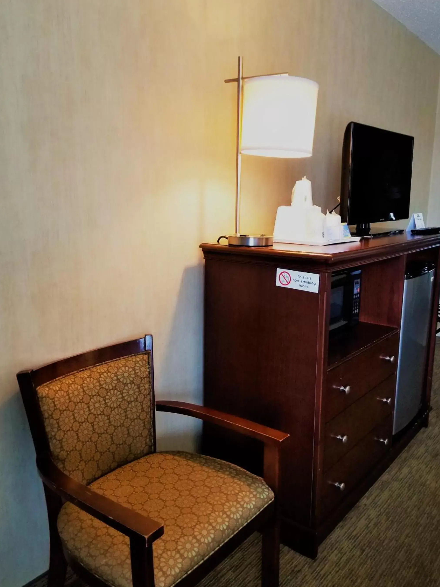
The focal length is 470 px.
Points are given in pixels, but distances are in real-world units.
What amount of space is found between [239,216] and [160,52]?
674 mm

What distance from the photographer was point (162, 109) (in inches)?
66.9

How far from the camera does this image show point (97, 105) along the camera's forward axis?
1.49m

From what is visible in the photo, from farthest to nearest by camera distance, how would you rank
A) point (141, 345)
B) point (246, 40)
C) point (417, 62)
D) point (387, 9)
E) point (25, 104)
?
point (417, 62)
point (387, 9)
point (246, 40)
point (141, 345)
point (25, 104)

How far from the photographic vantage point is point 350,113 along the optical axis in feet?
9.26

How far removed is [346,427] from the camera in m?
1.86

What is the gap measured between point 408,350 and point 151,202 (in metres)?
1.51

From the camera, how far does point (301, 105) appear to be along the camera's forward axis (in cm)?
168

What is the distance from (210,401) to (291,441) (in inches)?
16.2

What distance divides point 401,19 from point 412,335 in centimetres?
225

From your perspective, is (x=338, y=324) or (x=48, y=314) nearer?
(x=48, y=314)

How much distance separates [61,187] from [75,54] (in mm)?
399

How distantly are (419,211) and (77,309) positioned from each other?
352 cm

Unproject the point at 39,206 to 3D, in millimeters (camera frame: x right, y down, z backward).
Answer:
(-533, -256, -1393)

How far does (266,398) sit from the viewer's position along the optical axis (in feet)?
5.84

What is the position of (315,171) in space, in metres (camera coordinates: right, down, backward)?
(0.53, -0.67, -2.58)

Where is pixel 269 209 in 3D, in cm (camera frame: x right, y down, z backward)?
(24, -41, -231)

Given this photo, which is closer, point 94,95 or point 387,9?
point 94,95

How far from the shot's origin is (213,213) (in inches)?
78.1

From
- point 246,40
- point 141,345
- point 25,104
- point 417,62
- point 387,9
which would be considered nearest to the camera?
point 25,104

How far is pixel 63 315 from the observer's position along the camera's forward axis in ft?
4.93

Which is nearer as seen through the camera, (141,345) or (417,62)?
(141,345)

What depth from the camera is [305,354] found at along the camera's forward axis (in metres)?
1.65
